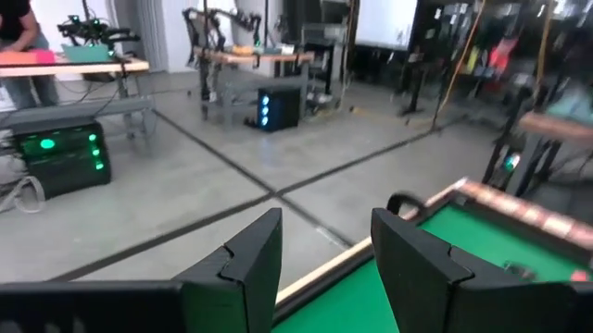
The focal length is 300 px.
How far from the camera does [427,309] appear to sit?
0.225ft

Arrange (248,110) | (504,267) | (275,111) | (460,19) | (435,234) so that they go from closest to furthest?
1. (504,267)
2. (435,234)
3. (275,111)
4. (248,110)
5. (460,19)

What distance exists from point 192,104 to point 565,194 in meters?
4.121

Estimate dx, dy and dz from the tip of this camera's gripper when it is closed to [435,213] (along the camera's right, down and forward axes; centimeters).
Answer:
(30.9, 8.4, 59.5)

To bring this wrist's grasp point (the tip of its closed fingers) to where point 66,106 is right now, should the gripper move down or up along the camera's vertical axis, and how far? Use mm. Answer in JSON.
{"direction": "up", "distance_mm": 459}

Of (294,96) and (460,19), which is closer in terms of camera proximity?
(294,96)

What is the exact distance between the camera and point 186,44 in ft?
18.177

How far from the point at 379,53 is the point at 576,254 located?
5.274 m

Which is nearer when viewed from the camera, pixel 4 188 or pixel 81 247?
pixel 81 247

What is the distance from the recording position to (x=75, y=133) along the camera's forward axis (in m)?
2.016

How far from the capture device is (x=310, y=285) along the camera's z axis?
0.473m

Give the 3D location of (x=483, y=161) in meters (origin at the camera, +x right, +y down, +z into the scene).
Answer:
(1.881, -0.082, 3.055)

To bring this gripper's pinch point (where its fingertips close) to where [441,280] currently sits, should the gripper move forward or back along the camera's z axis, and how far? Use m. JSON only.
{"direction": "back", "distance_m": 0.047}

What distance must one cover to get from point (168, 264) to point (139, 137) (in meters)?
1.907

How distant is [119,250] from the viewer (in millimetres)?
1646

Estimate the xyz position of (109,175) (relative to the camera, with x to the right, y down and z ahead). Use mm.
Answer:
(-1436, 45, 2253)

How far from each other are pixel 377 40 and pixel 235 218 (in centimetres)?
447.8

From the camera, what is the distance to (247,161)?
8.936 ft

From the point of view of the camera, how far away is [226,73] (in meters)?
3.157

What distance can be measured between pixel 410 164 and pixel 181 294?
3051 mm

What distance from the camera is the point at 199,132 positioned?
10.735ft

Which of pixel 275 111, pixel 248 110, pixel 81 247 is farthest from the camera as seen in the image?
pixel 248 110

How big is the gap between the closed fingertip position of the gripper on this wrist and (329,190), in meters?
2.268

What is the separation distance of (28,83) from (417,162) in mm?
3289

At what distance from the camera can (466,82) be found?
12.556 ft

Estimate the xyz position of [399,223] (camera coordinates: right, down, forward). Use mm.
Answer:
(30, 16, 90)
